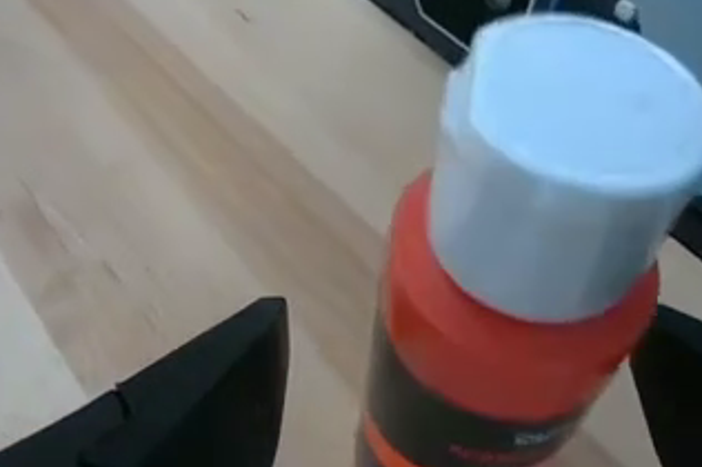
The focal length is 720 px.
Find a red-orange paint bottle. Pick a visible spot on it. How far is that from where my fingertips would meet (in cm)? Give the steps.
Where the fingertips would meet: at (464, 330), depth ≈ 11.0 cm
Red-orange paint bottle: at (576, 154), depth ≈ 6.5 cm
Ahead = object depth - fingertip depth = 6.5 - 11.0 = -4.5 cm
Right of the fingertips ≈ 0.6 cm
Down from the fingertips ≈ -2.4 cm
Straight-line distance = √(ahead² + right² + down²) = √((-4.5)² + 0.6² + (-2.4)²) = 5.1 cm
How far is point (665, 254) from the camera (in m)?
0.192
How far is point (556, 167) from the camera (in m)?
0.064
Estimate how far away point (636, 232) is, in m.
0.067
